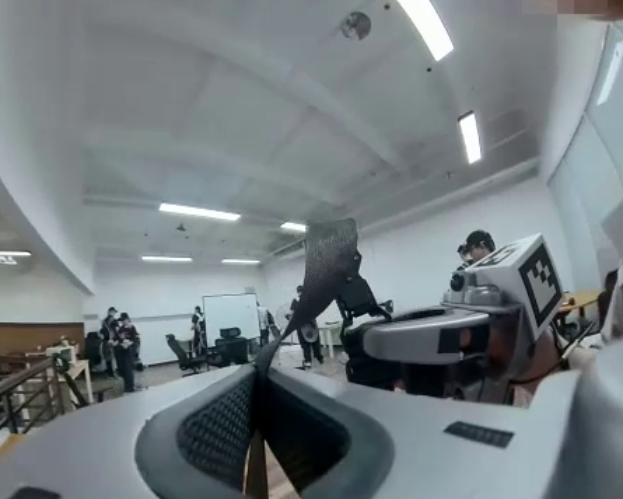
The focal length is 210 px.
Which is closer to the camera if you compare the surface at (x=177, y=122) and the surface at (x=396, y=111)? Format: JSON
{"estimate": "surface at (x=177, y=122)"}
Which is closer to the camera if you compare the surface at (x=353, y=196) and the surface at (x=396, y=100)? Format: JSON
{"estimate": "surface at (x=396, y=100)"}
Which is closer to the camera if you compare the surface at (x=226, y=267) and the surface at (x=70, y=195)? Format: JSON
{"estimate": "surface at (x=70, y=195)"}
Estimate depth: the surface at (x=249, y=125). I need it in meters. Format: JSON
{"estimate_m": 2.52}
